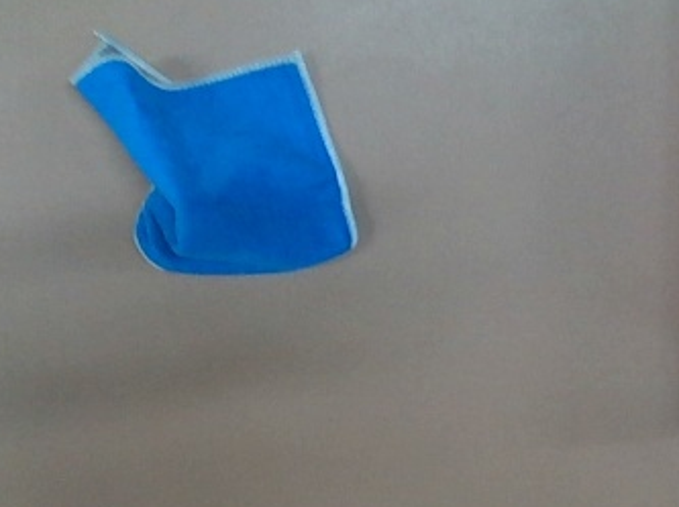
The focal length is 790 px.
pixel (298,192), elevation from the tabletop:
16 millimeters
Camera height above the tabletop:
563 millimeters
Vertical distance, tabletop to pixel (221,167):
26 millimeters
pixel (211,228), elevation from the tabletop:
59 millimeters
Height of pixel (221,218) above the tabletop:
50 millimeters
